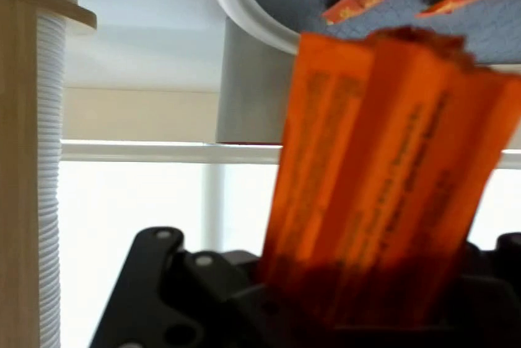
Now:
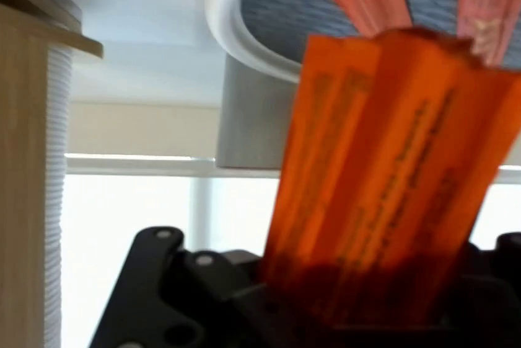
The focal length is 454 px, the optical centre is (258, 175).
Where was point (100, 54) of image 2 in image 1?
[93, 25]
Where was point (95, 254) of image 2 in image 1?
[107, 241]
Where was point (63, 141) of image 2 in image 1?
[57, 111]
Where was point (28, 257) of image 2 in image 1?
[20, 226]
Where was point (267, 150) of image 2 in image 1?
[268, 125]
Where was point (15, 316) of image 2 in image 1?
[7, 284]
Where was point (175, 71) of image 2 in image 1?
[179, 50]
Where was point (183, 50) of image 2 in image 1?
[184, 26]
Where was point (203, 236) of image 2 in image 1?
[215, 227]
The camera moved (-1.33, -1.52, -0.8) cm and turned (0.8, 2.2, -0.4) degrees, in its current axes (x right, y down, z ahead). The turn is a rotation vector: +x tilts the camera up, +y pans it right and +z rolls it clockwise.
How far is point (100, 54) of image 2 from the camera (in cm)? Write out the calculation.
Same point in image 1: (93, 25)
Lens distortion: small
Without the rotation = (93, 25) rotated by (-0.8, -2.2, 0.4) degrees = (75, 29)
Shift in x = 75 - 100 = -25 px
Pixels from centre = 75 - 258 = -183 px
Depth = (focal length · move right - pixels from centre · move ahead) / shift = (454 · (-1.33) - (-183) · (-0.8)) / (-25) = (-603.82 - 146.4) / (-25) = -750.22 / (-25) = 30.0 cm
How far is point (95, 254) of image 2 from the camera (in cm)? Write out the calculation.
Same point in image 1: (107, 241)
Lens distortion: small
Without the rotation = (107, 241) rotated by (-0.8, -2.2, 0.4) degrees = (87, 247)
Shift in x = 87 - 95 = -8 px, too small to triangulate
Depth ≈ 98.1 cm
